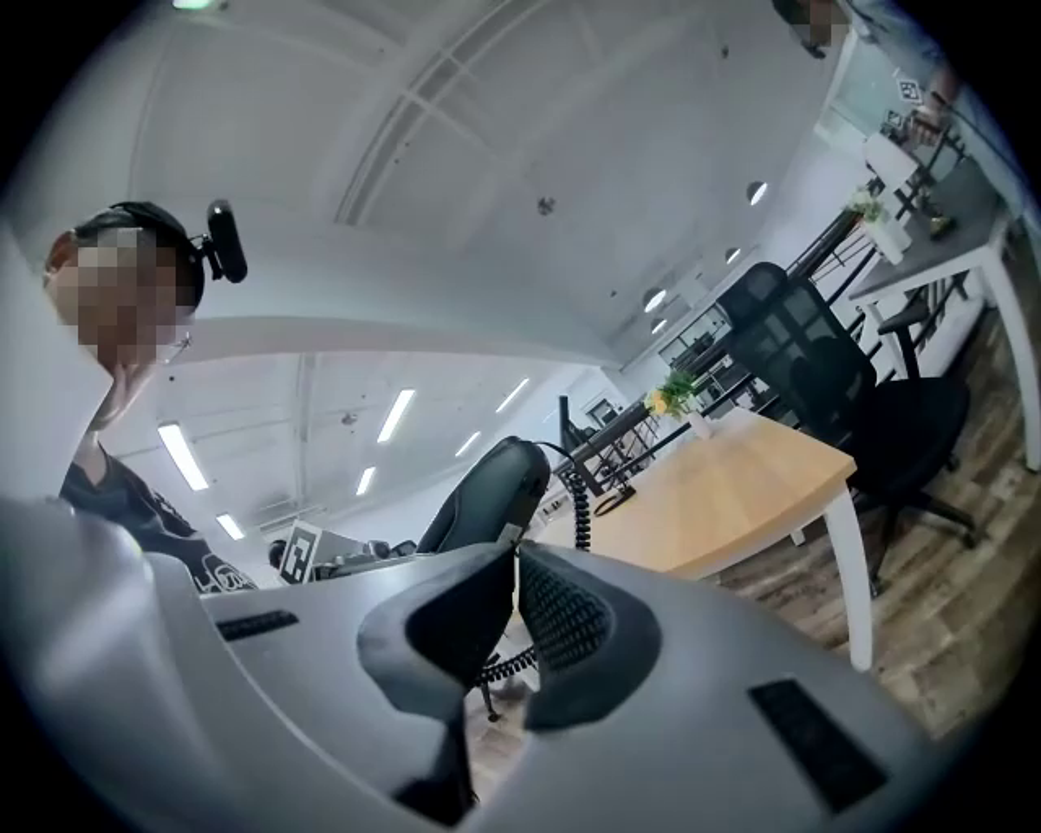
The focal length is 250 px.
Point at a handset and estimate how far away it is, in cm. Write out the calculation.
Location: (480, 495)
Endpoints: (458, 483), (508, 523)
Apparent size = √((508 − 458)² + (523 − 483)²) = 64 px
Real size ≈ 4.7 cm
Depth = focal length × real size / apparent size = 250 × 4.7 / 64 = 18.4 cm
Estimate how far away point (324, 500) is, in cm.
390.6
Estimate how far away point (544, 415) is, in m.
5.728
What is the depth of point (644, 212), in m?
2.873
